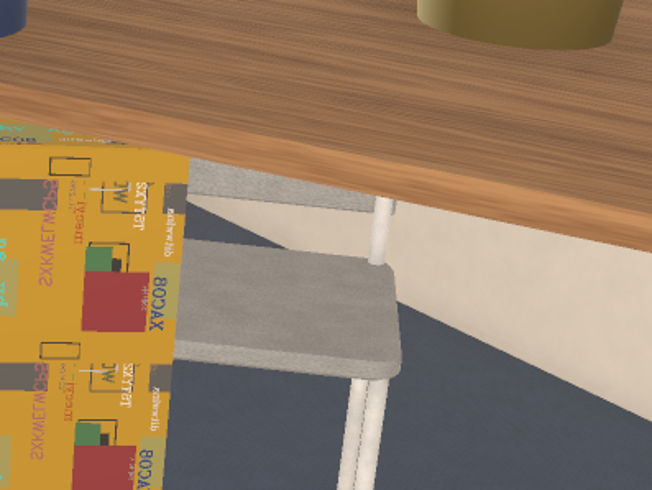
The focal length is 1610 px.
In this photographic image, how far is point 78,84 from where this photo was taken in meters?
0.309

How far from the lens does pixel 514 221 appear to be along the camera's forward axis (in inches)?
11.06

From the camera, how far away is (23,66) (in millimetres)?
317

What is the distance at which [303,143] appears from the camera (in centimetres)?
28.9

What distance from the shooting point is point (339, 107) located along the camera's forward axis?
313 mm

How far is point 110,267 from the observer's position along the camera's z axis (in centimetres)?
48.6

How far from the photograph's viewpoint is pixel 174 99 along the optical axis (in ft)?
1.006
